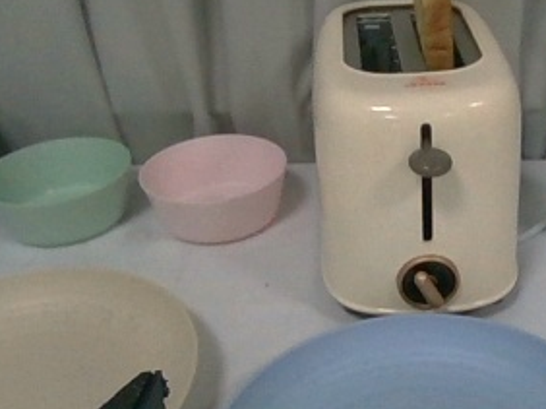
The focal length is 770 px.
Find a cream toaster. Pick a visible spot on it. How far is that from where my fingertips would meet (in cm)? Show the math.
Where the fingertips would meet: at (446, 376), depth ≈ 10.0 cm
Cream toaster: at (417, 144), depth ≈ 44.6 cm
Ahead = object depth − fingertip depth = 44.6 − 10.0 = 34.6 cm
Right of the fingertips ≈ 1.0 cm
Down from the fingertips ≈ -5.6 cm
Distance = √(ahead² + right² + down²) = √(34.6² + 1.0² + (-5.6)²) = 35.1 cm
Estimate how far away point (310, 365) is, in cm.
45.6
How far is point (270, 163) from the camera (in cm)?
65.8
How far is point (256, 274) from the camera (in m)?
0.57
